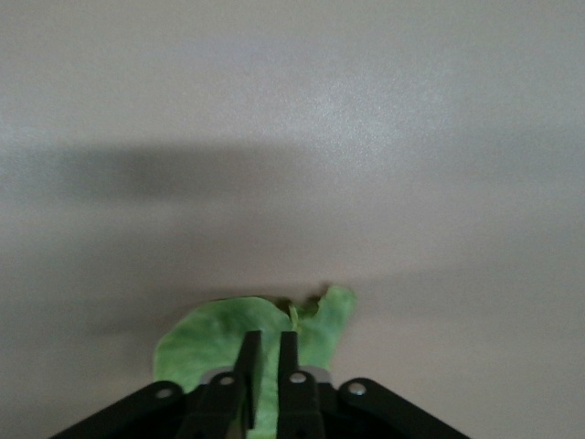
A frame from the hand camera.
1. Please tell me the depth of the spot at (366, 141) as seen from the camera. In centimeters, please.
Looks like 19.8cm.
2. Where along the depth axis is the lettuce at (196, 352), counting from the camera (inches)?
The lettuce at (196, 352) sits about 8.1in away.
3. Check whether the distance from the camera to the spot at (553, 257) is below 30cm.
Yep
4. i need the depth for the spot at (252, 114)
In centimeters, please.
It's 19.0cm away.
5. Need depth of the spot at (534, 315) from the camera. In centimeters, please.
Somewhere near 22.8cm.
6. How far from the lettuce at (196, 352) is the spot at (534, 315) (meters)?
Estimated: 0.215m.
